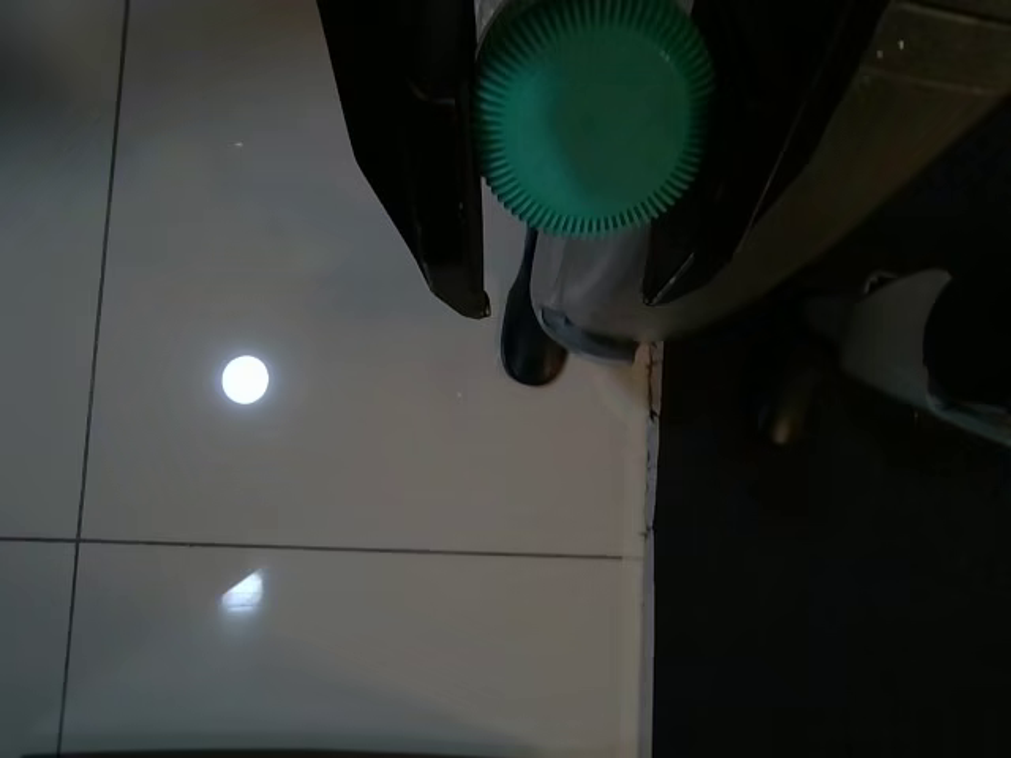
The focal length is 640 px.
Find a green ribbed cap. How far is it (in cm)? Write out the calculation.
Position in the image: (593, 109)
Edge pixels: (476, 118), (710, 118)
Size in the image = 710 − 476 = 234 px
Physical size ≈ 2.9 cm
Depth = focal length × physical size / size in the image = 640 × 2.9 / 234 = 7.9 cm
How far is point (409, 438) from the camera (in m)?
0.614
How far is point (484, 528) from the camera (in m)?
0.613
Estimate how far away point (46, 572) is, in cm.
58.8
